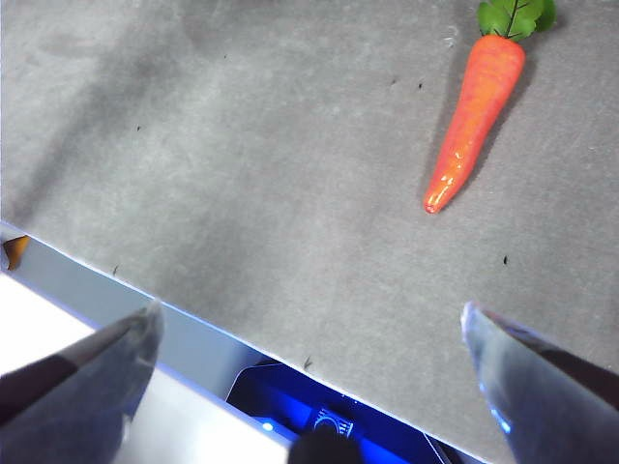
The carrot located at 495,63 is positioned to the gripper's right.
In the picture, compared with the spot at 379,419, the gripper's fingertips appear higher.
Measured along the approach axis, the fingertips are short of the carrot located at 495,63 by 22.5 cm.
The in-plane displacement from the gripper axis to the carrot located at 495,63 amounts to 13.0 cm to the right and 7.1 cm up.
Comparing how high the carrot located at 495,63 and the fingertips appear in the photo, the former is higher.
